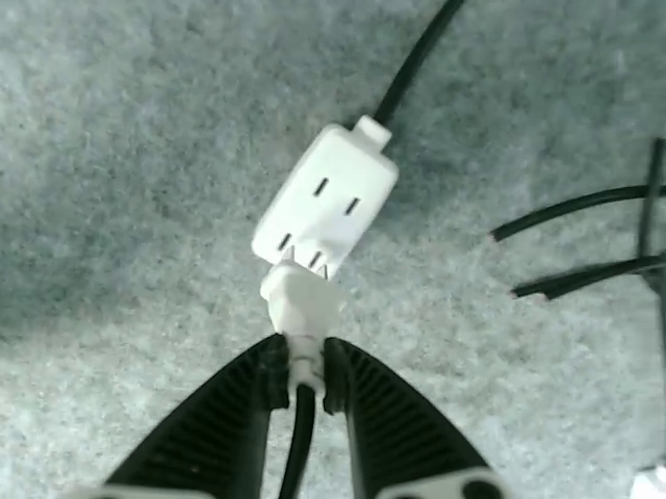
> Guess how far the white outlet block located at (328,203) is from the lens. (Unit: inches)
5.9
> What distance is the small white two-prong plug located at (302,295) from the camera at, in inches?
5.1
> Give the 3D distance separating the small white two-prong plug located at (302,295) and the white outlet block located at (328,203). (Unit: inches)
1.4
> How far back from the lens is the spot at pixel (408,454), in inches?
3.4
> Let me check the distance from the spot at pixel (520,64) to the spot at pixel (198,416). (Unit: inches)
5.5
> Checking: how far is the spot at pixel (303,376) from my camera right now, in inches?
4.4
